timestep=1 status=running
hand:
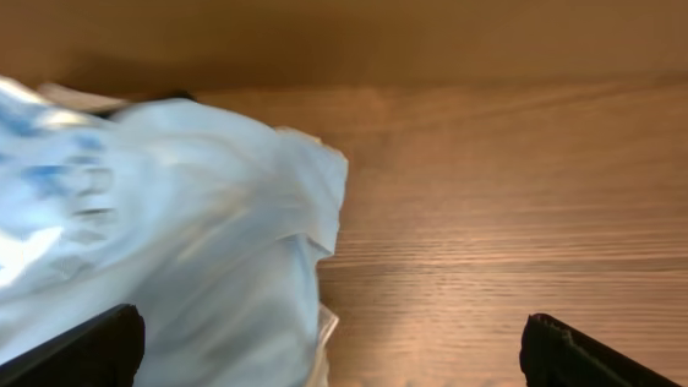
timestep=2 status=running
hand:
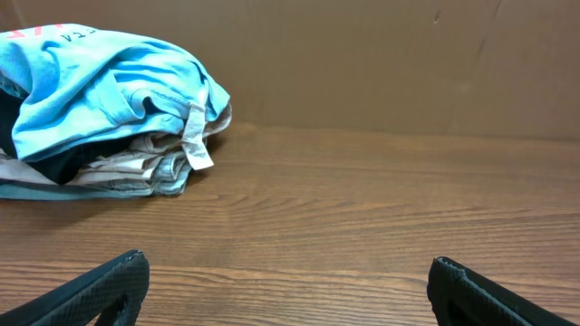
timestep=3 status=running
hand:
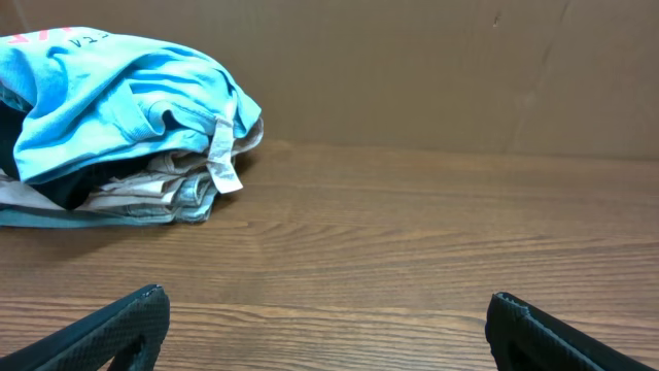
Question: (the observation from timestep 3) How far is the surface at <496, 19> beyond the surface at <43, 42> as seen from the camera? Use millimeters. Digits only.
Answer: 217

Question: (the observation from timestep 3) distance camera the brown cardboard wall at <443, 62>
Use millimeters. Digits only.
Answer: 543

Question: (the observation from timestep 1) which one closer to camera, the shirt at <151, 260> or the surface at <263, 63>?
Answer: shirt at <151, 260>

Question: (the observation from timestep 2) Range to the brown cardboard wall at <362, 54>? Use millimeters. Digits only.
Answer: 542

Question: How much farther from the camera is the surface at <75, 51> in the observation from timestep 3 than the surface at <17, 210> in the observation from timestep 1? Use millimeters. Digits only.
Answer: 118

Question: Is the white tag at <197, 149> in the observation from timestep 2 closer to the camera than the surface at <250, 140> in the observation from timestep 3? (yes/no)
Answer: Yes

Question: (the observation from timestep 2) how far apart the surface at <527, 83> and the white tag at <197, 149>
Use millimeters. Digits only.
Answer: 641

